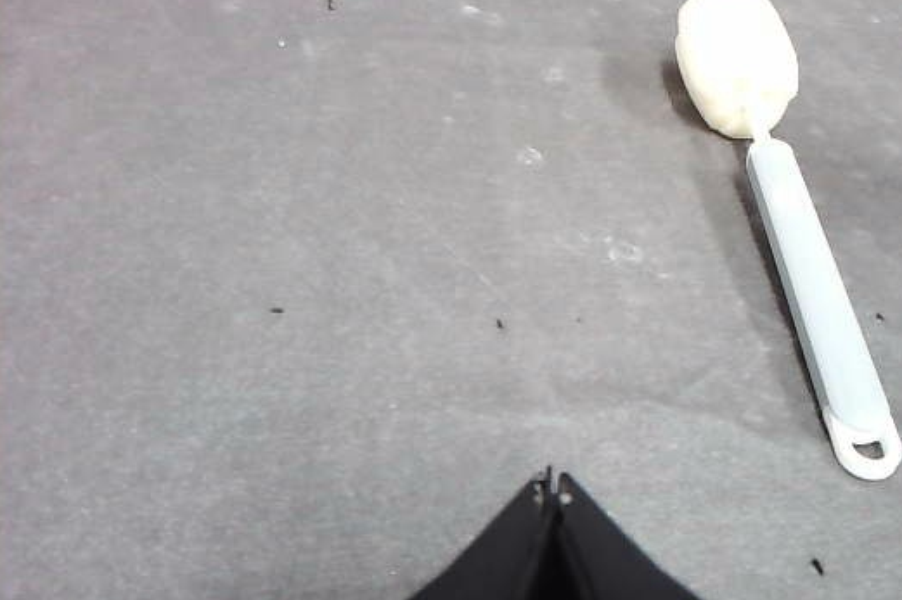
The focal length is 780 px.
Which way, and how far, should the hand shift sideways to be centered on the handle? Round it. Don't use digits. Ten centimetres right.
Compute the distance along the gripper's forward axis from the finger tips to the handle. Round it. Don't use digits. Thirteen centimetres.
